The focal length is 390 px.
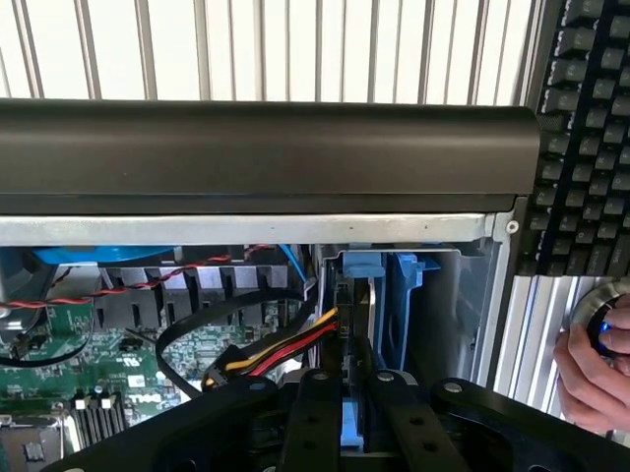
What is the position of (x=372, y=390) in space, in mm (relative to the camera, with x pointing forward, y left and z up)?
(101, -15, -39)

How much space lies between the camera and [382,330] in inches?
8.71

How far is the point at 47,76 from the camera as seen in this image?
271mm

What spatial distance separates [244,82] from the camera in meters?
0.283

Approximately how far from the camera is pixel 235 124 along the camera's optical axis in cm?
13.0

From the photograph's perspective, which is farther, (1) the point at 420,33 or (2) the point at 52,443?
(2) the point at 52,443

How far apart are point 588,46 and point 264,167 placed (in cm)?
25.5

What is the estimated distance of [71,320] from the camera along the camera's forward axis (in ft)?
1.011

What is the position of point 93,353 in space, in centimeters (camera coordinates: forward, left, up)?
(31.8, 18.4, -9.4)

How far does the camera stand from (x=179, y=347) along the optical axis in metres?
0.323

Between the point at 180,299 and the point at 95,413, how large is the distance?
0.190 meters

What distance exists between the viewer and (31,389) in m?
0.325

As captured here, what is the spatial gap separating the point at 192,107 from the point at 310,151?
0.043 metres

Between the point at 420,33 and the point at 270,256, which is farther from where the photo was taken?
the point at 420,33

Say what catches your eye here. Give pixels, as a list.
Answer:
- blue-framed disk (351, 432)

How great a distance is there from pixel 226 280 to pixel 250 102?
11.8 cm

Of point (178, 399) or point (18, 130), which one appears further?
point (178, 399)

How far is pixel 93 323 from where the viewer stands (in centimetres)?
30.7
